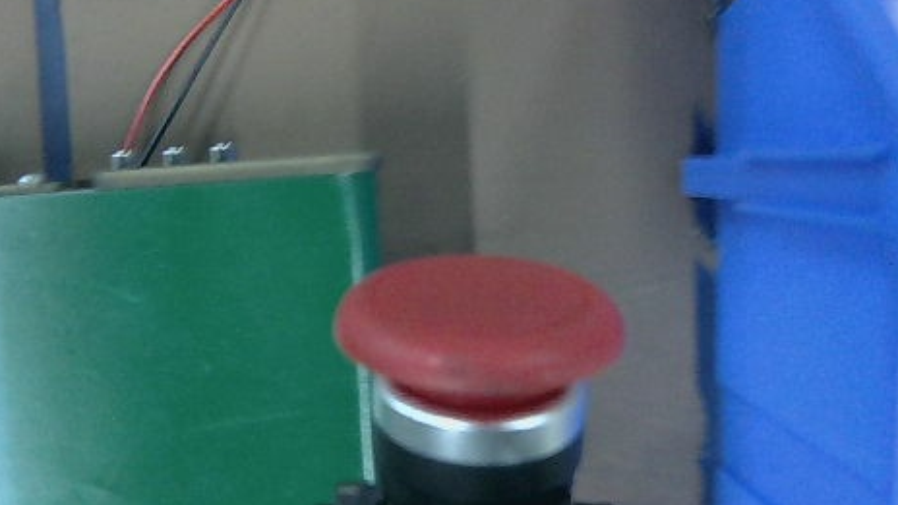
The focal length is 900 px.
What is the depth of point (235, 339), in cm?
26.4
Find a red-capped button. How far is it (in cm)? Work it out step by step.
Location: (475, 335)
Opposite edges: (337, 336), (622, 336)
Apparent size = 622 - 337 = 285 px
True size ≈ 4.2 cm
Depth = focal length · true size / apparent size = 900 · 4.2 / 285 = 13.3 cm
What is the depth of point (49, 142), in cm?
32.4
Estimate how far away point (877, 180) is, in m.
0.212
